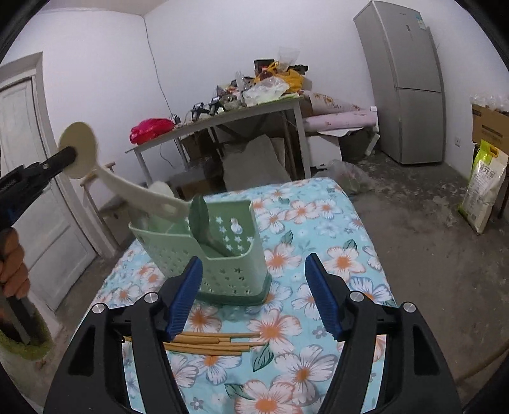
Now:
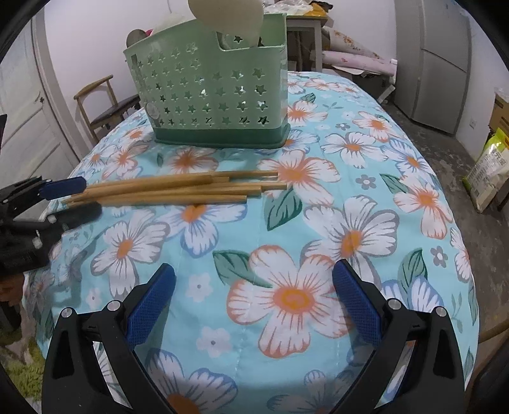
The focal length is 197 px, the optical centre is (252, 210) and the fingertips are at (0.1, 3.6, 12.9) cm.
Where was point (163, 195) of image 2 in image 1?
[190, 348]
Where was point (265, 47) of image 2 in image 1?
[238, 257]
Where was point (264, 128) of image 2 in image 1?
[250, 295]
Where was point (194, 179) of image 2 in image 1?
[208, 340]
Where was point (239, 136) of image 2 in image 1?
[233, 299]
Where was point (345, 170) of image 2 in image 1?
[306, 324]
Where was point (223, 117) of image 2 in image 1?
[219, 289]
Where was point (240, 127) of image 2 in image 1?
[233, 294]
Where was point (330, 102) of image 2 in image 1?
[305, 241]
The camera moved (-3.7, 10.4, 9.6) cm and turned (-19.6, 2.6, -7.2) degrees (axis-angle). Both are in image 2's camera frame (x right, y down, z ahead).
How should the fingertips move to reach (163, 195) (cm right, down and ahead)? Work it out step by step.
Match in image 1: (190, 348)
Lens distortion: too large to triangulate
Depth ≈ 15.4 cm
Right of the camera ≈ -7.5 cm
Down from the camera ≈ -1.3 cm
From the fingertips = (right, down, depth) - fingertips = (-7.5, -1.3, 15.4) - (0.1, 3.6, 12.9) = (-7.6, -4.9, 2.5) cm
Between the fingers? no
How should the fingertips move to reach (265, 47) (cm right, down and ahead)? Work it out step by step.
Match in image 1: (238, 257)
Lens distortion: too large to triangulate
Depth ≈ 11.5 cm
Right of the camera ≈ 1.1 cm
Down from the camera ≈ -12.9 cm
From the fingertips = (right, down, depth) - fingertips = (1.1, -12.9, 11.5) - (0.1, 3.6, 12.9) = (1.0, -16.5, -1.4) cm
Between the fingers? no
